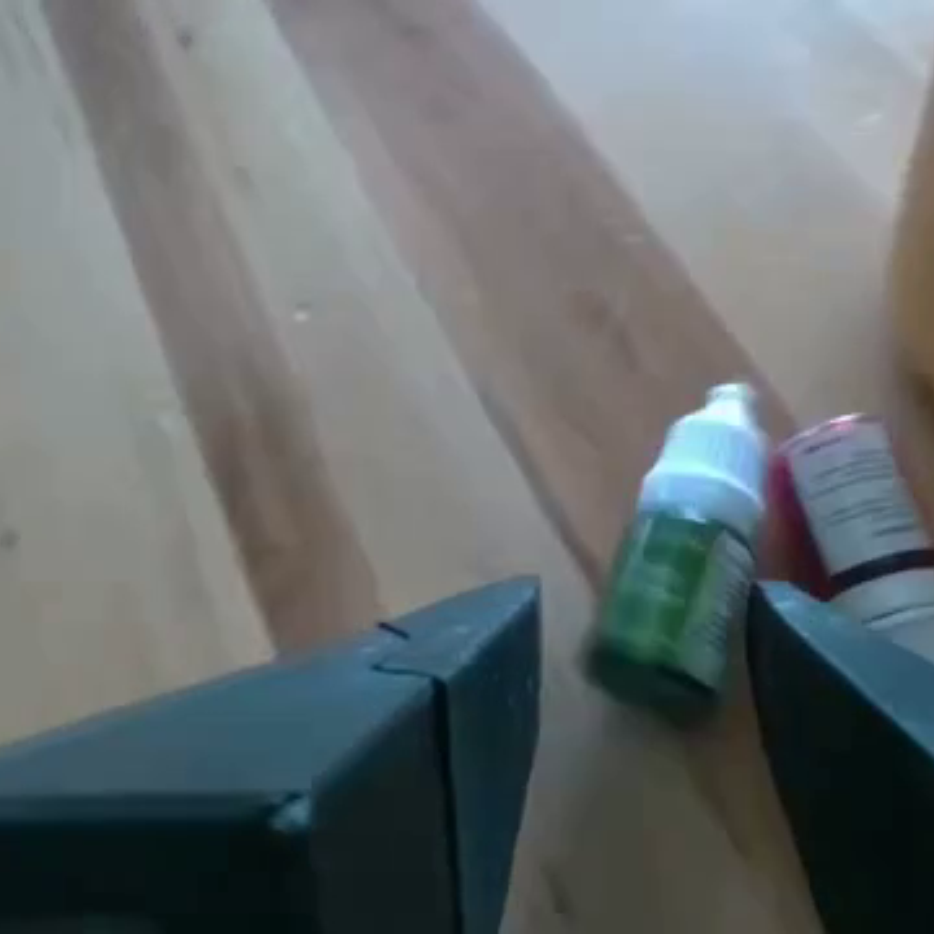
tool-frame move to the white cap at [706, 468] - 0.7 centimetres right, 1.7 centimetres up and 0.8 centimetres forward
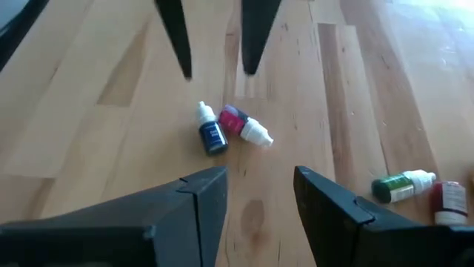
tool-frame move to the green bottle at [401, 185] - 10.5 centimetres right, 3.9 centimetres down and 5.2 centimetres forward
